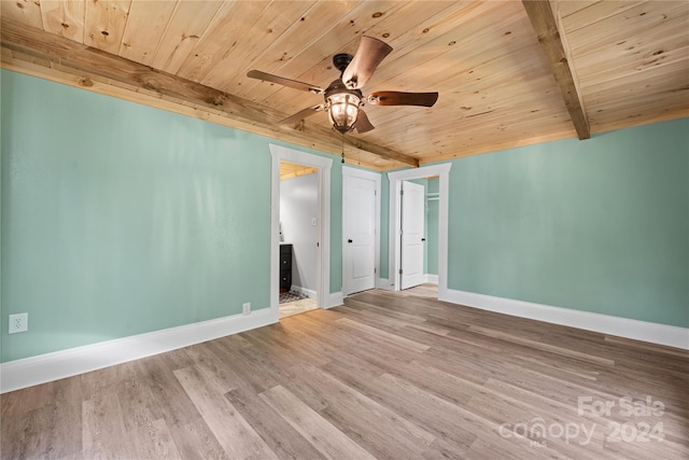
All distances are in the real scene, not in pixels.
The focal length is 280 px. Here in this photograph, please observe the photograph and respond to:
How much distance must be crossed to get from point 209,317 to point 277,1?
277cm

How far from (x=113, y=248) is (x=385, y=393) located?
2513 mm

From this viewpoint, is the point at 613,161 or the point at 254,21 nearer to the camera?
the point at 254,21

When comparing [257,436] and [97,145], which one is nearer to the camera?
[257,436]

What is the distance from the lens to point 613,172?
3156mm

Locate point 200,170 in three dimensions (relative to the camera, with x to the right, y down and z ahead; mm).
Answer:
(-1470, -606, 2840)

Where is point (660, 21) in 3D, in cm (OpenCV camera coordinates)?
(181, -120, 159)

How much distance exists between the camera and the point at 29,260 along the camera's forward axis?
2041 millimetres

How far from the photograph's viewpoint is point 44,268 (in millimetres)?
2094

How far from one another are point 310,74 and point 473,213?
3154 mm

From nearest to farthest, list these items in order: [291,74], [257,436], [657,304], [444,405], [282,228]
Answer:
[257,436]
[444,405]
[291,74]
[657,304]
[282,228]

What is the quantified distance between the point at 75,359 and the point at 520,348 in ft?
12.8

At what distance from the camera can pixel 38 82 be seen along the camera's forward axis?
2064 mm

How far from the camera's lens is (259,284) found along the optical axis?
3.30 meters

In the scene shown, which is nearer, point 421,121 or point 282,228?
point 421,121

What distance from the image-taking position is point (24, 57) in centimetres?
195

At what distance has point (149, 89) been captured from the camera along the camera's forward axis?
2244 mm

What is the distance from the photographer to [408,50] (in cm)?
188

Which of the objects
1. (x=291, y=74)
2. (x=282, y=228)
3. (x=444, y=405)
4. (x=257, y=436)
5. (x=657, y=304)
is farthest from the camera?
(x=282, y=228)

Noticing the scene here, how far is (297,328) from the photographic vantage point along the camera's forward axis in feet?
10.6

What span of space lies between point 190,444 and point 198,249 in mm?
1767

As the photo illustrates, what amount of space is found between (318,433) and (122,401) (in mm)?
1371

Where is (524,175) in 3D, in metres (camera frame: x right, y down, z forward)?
(2.44, -0.74, 3.76)
